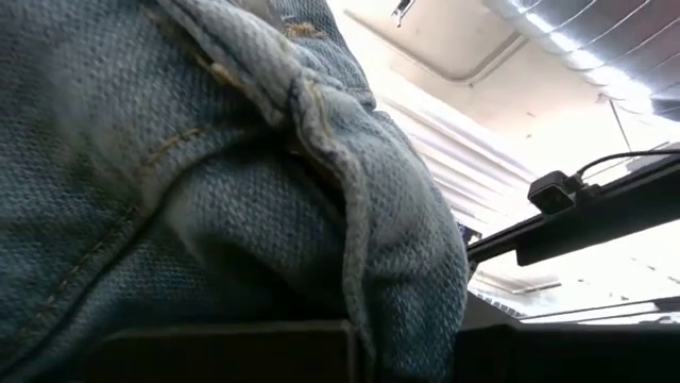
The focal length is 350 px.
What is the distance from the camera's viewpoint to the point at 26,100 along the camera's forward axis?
0.238 ft

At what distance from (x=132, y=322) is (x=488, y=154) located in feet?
5.657

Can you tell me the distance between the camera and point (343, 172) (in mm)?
65

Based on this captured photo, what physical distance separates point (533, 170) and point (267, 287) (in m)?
1.886

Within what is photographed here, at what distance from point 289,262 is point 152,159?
35 millimetres

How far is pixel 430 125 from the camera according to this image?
1.503 metres

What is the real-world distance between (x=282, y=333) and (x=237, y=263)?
4.3 centimetres

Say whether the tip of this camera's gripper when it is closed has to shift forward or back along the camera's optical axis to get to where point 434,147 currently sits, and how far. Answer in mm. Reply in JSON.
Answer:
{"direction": "forward", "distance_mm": 1509}

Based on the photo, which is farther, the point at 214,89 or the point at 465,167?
the point at 465,167

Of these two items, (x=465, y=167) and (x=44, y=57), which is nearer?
(x=44, y=57)

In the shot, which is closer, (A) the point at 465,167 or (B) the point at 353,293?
(B) the point at 353,293

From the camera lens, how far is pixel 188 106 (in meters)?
0.071

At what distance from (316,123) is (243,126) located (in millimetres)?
16

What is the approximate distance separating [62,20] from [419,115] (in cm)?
147.8

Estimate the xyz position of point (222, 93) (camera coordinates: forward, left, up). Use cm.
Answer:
(7.1, 2.5, 2.1)

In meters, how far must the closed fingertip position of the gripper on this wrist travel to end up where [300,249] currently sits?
0.044

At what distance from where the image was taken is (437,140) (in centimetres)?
159.0

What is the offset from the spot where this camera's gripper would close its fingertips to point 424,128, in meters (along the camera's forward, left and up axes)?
(1.431, -0.354, 0.315)

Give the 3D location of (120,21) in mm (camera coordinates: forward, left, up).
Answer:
(71, 46, 36)

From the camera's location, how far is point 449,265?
71mm

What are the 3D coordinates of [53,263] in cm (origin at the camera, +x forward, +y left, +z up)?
(7.5, 6.3, -1.5)

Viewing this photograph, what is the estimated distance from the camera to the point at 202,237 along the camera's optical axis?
0.070 meters

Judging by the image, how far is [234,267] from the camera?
0.246ft

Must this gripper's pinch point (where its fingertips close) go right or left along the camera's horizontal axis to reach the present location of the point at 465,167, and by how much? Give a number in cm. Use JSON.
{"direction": "right", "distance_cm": 60.4}

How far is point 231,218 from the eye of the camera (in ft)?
0.223
